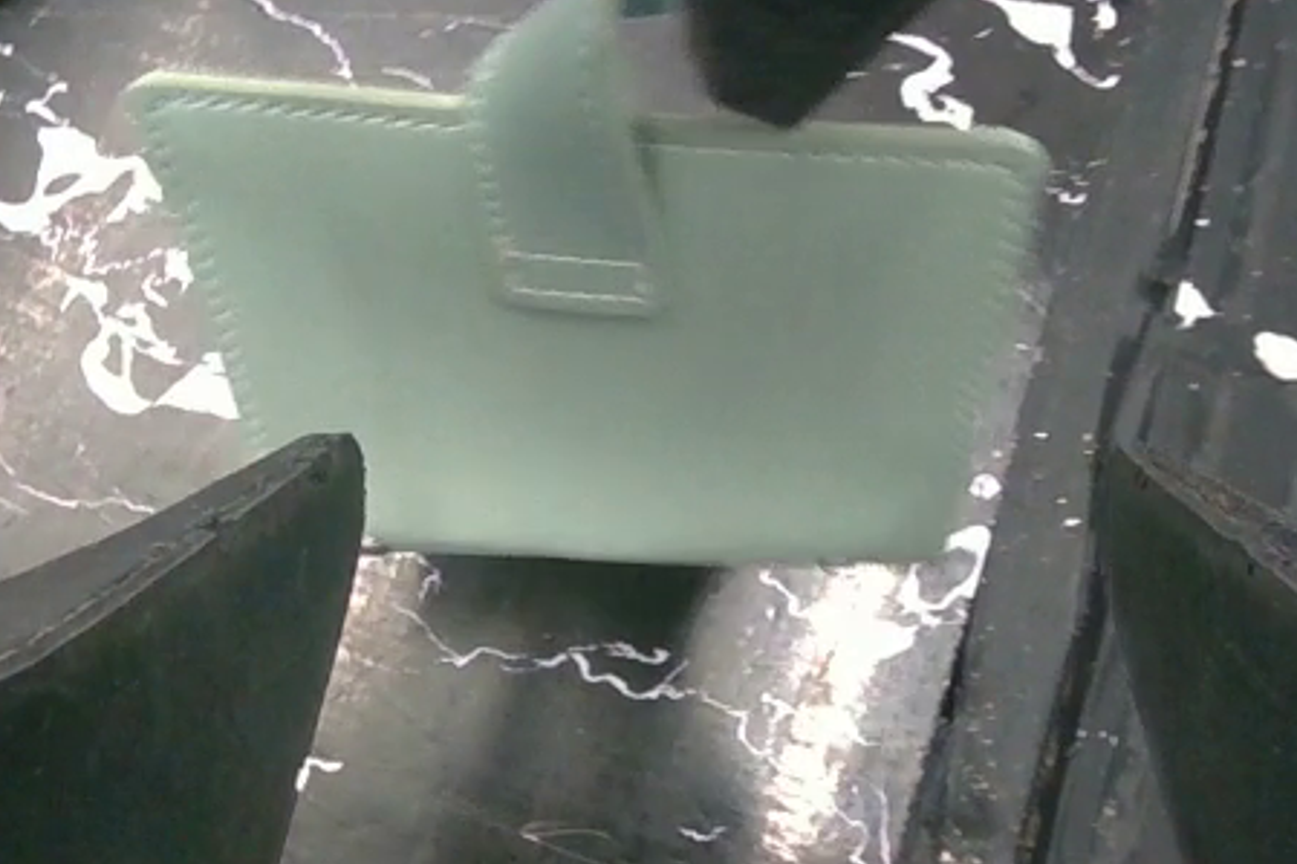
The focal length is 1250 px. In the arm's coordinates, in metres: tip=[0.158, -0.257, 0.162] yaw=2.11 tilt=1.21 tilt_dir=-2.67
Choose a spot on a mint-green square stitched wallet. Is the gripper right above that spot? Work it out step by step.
Mint-green square stitched wallet: pixel (642, 325)
Spot straight below the gripper: (696, 504)
Offset right in the image ≈ -0.010 m
Offset up in the image ≈ 0.016 m
Image right, in the arm's axes = (cos(yaw), sin(yaw)) = (cos(2.11), sin(2.11)) = (-0.513, 0.858)
Image up, in the arm's axes = (-sin(yaw), cos(yaw)) = (-0.858, -0.513)
Move = offset right × image right + offset up × image up = -0.010 × (-0.513, 0.858) + 0.016 × (-0.858, -0.513) = (-0.009, -0.017) m
Goal = tip + move = (0.158, -0.257) + (-0.009, -0.017) = (0.149, -0.274) m
Distance to move = √((-0.009)² + (-0.017)²) = 0.019 m
Lined up (within 0.02 m)? 0.019 < 0.02, so yes
